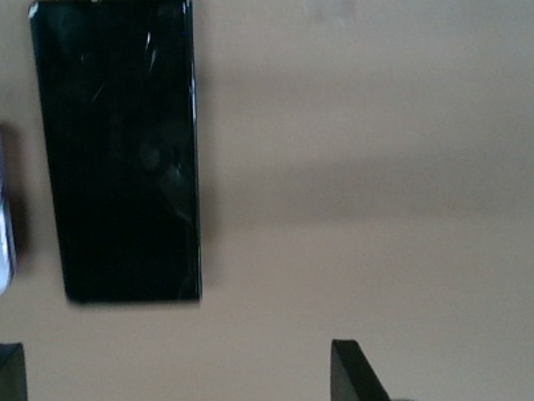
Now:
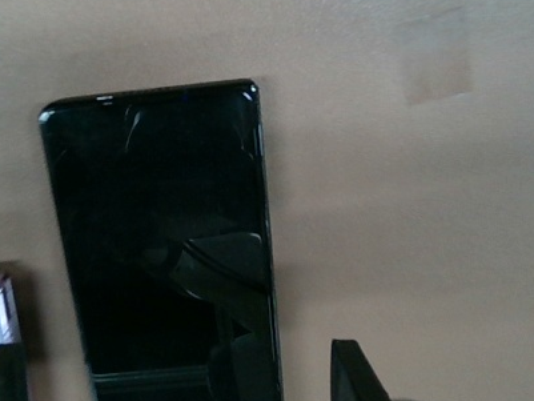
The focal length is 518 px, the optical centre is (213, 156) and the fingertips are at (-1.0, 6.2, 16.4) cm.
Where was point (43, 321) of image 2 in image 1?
[22, 165]
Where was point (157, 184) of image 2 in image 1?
[114, 68]
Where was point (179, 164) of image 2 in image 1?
[131, 54]
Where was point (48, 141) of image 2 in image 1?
[35, 27]
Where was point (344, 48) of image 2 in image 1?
out of view
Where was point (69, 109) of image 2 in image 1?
[53, 5]
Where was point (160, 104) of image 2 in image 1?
[119, 7]
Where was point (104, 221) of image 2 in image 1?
[73, 92]
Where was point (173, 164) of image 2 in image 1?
[127, 54]
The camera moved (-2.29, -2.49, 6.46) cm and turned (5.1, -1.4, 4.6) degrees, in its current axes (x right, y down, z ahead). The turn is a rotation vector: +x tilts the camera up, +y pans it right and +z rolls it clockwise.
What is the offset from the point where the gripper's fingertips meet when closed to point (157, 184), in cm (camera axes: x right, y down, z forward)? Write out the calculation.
Same point in image 1: (114, 68)
Lens distortion: small
Without the rotation = (114, 68) rotated by (-5.1, 1.4, -4.6) degrees = (123, 123)
Disparity in y = 123 − 184 = -61 px
Pixels from centre = 123 − 156 = -33 px
Depth = (focal length × move down − pixels from centre × move ahead) ÷ disparity = (518 × (-2.49) − (-33) × 6.46) ÷ (-61) = (-1289.82 − (-213.18)) ÷ (-61) = -1076.64 ÷ (-61) = 17.6 cm
Right of the camera = (x − centre x) × depth ÷ focal length = (157 − 213) × 17.6 ÷ 518 = -1.9 cm
Down from the camera = (y − centre y) × depth ÷ focal length = (184 − 156) × 17.6 ÷ 518 = 1.0 cm
From the fingertips = (right, down, depth) − fingertips = (-1.9, 1.0, 17.6) − (-1.0, 6.2, 16.4) = (-0.9, -5.2, 1.2) cm
If I closed now, would that point be between the fingertips? no
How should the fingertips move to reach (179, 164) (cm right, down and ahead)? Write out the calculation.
Same point in image 1: (131, 54)
Lens distortion: small
Without the rotation = (131, 54) rotated by (-5.1, 1.4, -4.6) degrees = (139, 108)
Disparity in y = 108 − 164 = -56 px
Pixels from centre = 108 − 156 = -48 px
Depth = (focal length × move down − pixels from centre × move ahead) ÷ disparity = (518 × (-2.49) − (-48) × 6.46) ÷ (-56) = (-1289.82 − (-310.08)) ÷ (-56) = -979.74 ÷ (-56) = 17.5 cm
Right of the camera = (x − centre x) × depth ÷ focal length = (179 − 213) × 17.5 ÷ 518 = -1.1 cm
Down from the camera = (y − centre y) × depth ÷ focal length = (164 − 156) × 17.5 ÷ 518 = 0.3 cm
From the fingertips = (right, down, depth) − fingertips = (-1.1, 0.3, 17.5) − (-1.0, 6.2, 16.4) = (-0.1, -5.9, 1.1) cm
If I closed now, would that point be between the fingertips? no
